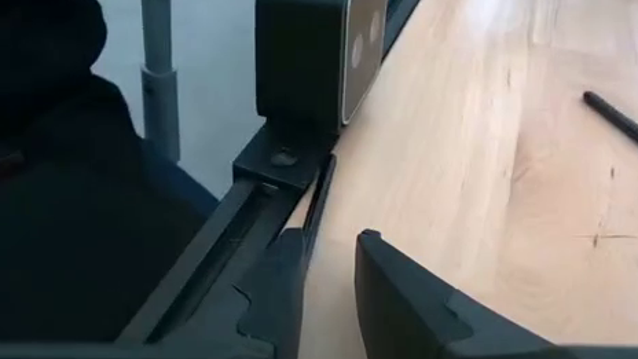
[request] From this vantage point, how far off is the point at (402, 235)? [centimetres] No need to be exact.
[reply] 13
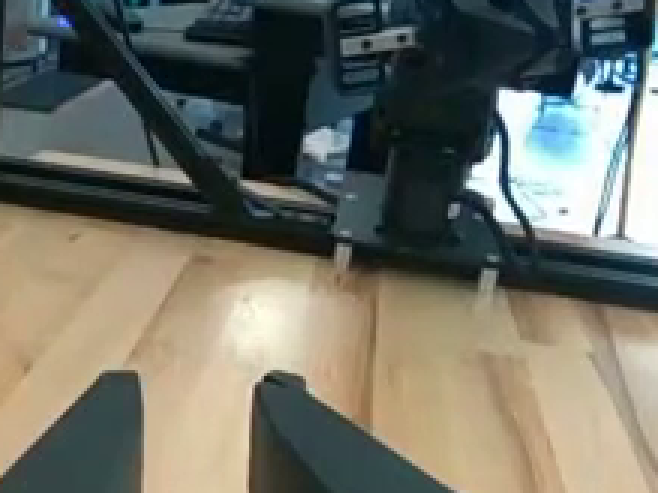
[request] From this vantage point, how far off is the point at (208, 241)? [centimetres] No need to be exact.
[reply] 76
